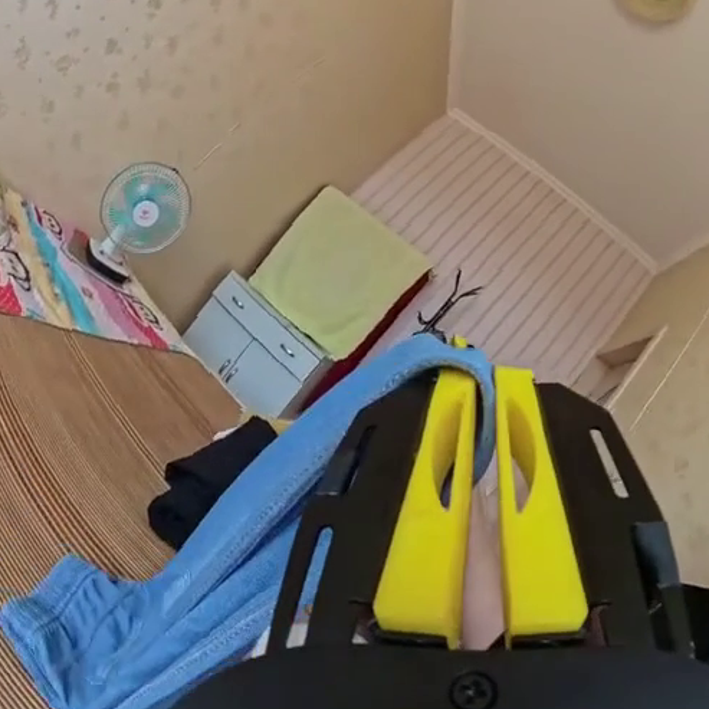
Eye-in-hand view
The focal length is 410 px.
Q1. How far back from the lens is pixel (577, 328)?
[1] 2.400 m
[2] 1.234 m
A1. 1

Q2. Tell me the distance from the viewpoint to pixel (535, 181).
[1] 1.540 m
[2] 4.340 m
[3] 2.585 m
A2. 3

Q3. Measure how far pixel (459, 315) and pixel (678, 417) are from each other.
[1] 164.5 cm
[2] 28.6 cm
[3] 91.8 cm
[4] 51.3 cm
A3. 1

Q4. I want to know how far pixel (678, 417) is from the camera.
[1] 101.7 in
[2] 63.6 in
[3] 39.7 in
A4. 3

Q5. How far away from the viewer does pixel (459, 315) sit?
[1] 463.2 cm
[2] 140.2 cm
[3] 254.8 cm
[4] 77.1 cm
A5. 3

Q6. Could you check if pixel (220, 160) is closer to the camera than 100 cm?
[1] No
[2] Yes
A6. 1

